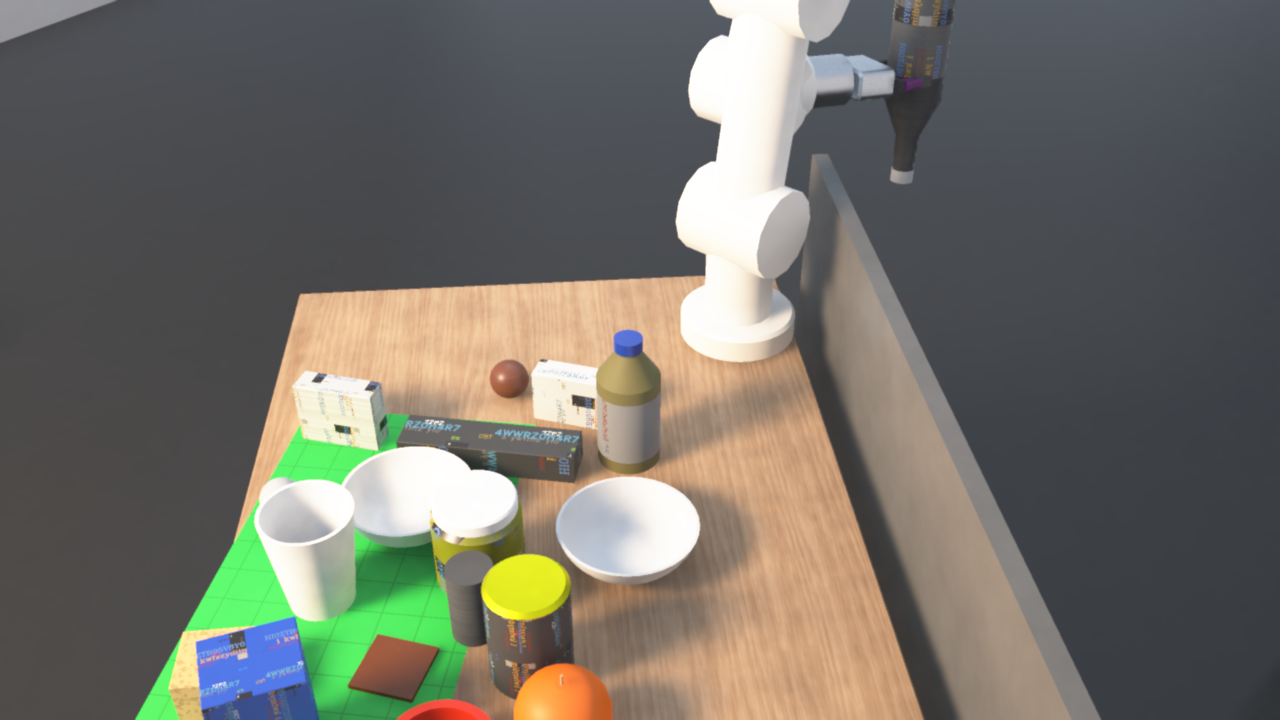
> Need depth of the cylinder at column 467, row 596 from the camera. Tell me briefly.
1.05 meters, roughly.
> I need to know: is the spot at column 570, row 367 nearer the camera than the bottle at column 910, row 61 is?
yes
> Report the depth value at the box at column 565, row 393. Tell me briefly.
Close to 1.32 meters.
